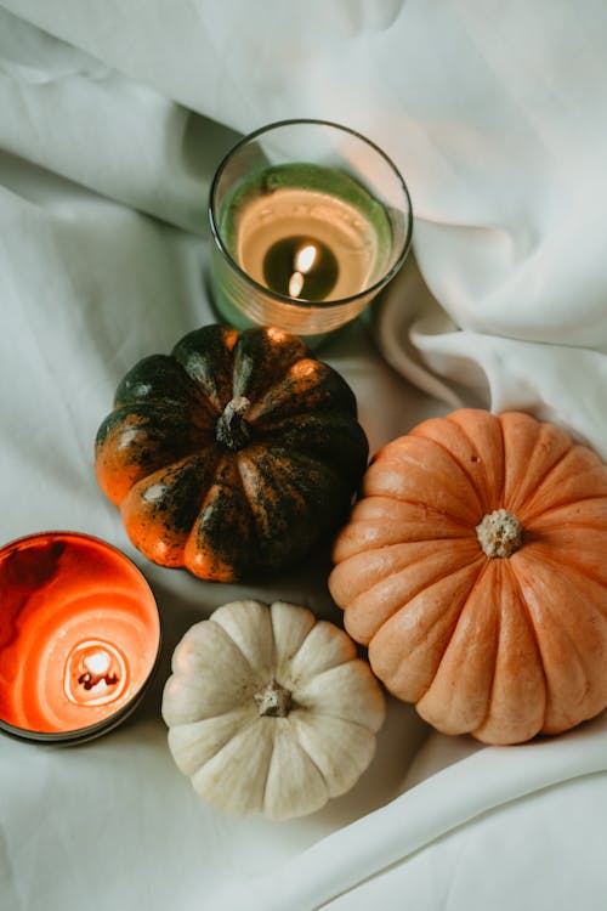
Q: If you stretched a string from the glass candle jar at (x=306, y=227) straight to the white pumpkin at (x=270, y=711), how long would it be? No need to be exact. Write numbers in words.
A: two hundred four millimetres
Q: Camera-to-white pumpkin at (x=270, y=711) range? No need to be exact. Write numbers in words.
A: four hundred eighty-three millimetres
Q: Distance of the spot at (x=245, y=545) relative to the pumpkin stem at (x=233, y=424)? No need to be exact. Write numbers in words.
A: forty-six millimetres
Q: In this picture, how far from the camera is the spot at (x=447, y=260)? No need to be exact. Write numbers in words.
A: five hundred fifty-two millimetres
Q: Judging from the image, how far is the green and orange pumpkin at (x=231, y=452) from the spot at (x=447, y=260)? No need to be exact. Write numbers in words.
A: one hundred twenty-five millimetres
Q: Tell me the distance from the viewpoint to the green and orange pumpkin at (x=231, y=452). No need to be exact. Write numbers in words.
A: five hundred seven millimetres
